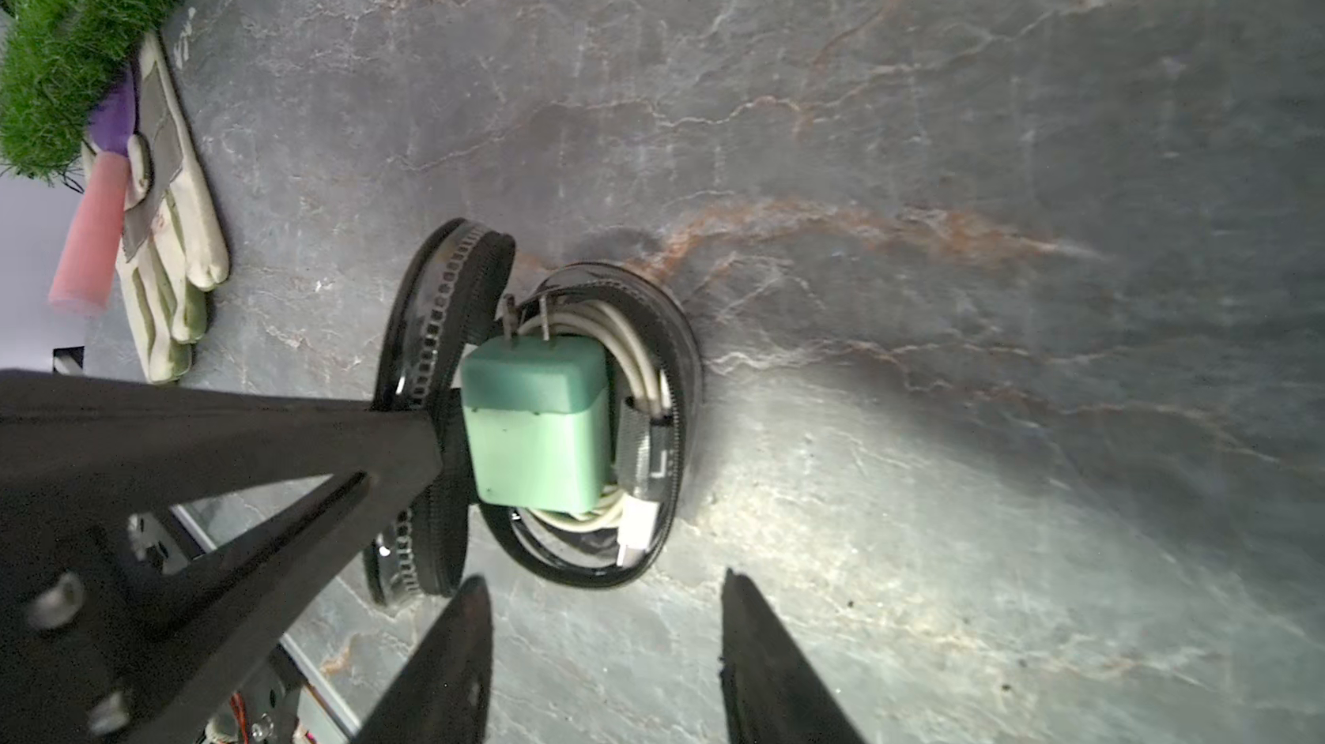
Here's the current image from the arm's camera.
For the mint-green charger block, the width is 3.6 centimeters.
The camera sees the pink cylinder at a depth of 31.5 centimeters.
In the real scene, the mint-green charger block located at [531, 385] and the pink cylinder located at [84, 276] are separated by 34.7 centimeters, point to point.
